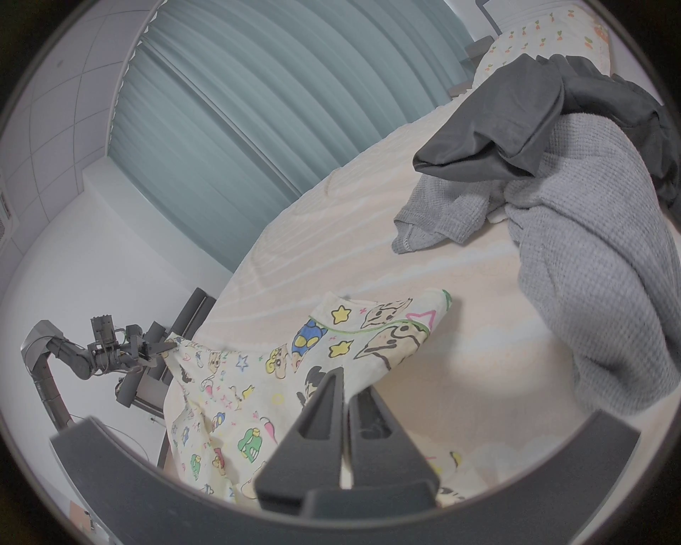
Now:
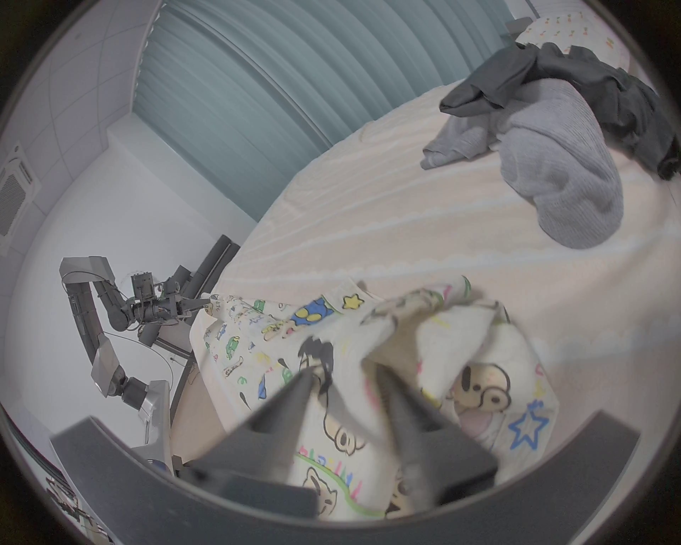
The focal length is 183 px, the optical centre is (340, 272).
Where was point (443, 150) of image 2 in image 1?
[421, 222]
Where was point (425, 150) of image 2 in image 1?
[397, 221]
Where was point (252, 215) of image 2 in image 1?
[227, 266]
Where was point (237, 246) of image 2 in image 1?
[213, 299]
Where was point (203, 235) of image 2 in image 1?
[176, 288]
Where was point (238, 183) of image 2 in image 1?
[211, 234]
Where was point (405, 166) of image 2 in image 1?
[373, 244]
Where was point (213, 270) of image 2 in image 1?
[188, 327]
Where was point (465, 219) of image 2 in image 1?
[464, 373]
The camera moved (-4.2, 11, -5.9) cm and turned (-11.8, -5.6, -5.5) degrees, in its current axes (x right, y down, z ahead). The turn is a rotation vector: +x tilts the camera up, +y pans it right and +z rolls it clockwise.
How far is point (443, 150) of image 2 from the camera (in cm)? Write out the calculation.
Same point in image 1: (421, 222)
Lens distortion: too large to triangulate
Estimated depth ≈ 23.7 cm
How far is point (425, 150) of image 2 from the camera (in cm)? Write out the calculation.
Same point in image 1: (397, 221)
Lens distortion: too large to triangulate
Estimated depth ≈ 27.6 cm
